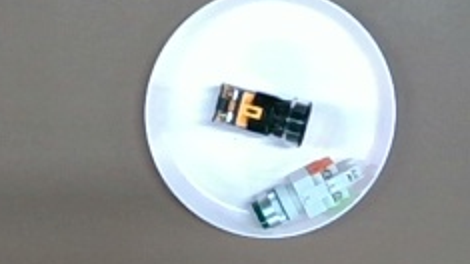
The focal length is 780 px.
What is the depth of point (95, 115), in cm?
58.5
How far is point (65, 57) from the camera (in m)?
0.577
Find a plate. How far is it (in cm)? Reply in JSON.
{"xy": [279, 41], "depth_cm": 57.1}
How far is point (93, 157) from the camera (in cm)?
59.1
